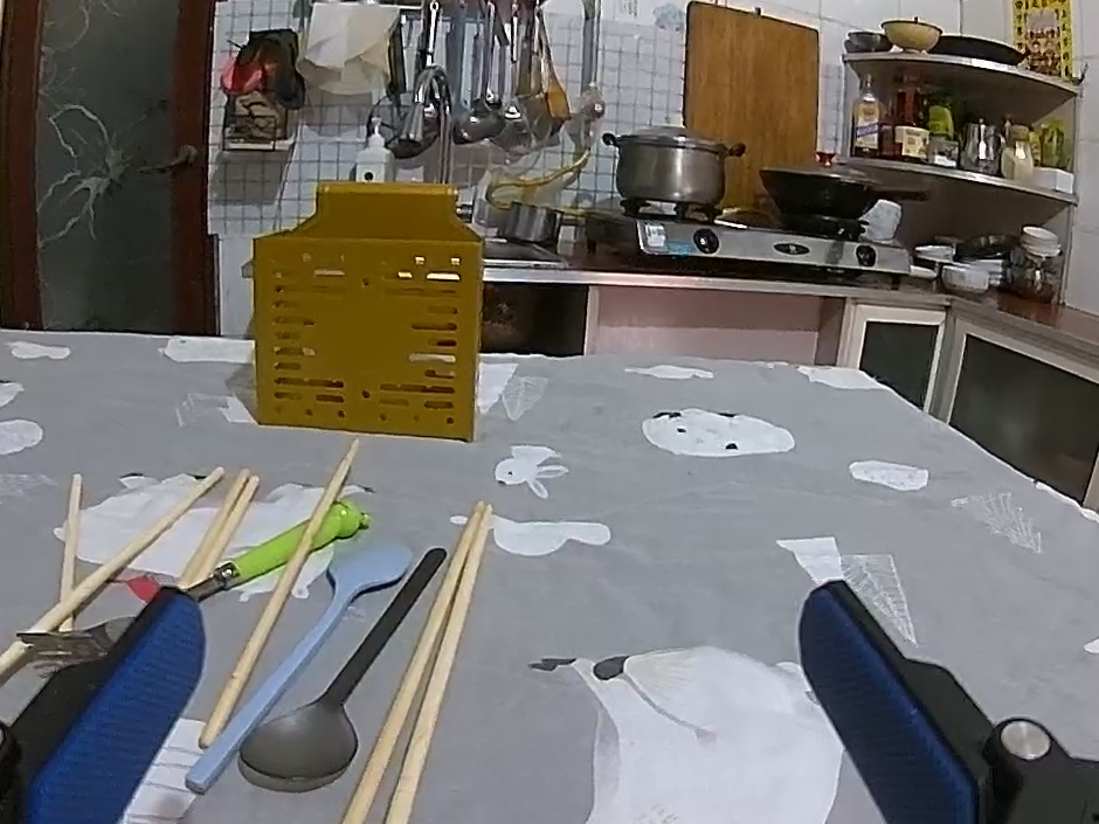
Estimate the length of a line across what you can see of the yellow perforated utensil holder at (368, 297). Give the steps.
Real size ≈ 15.0 cm
Edges: (254, 302), (479, 314)
Size in the image = √((479 − 254)² + (314 − 302)²) = 225 px
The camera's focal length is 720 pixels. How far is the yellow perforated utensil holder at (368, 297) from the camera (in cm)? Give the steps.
Distance from the camera = focal length × real size ÷ size in the image = 720 × 15.0 ÷ 225 = 48.0 cm
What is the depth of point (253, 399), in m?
0.524
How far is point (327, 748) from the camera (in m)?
0.200
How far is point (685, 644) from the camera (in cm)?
26.6
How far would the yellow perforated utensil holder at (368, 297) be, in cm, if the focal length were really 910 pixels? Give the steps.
Distance from the camera = focal length × real size ÷ size in the image = 910 × 15.0 ÷ 225 = 60.7 cm
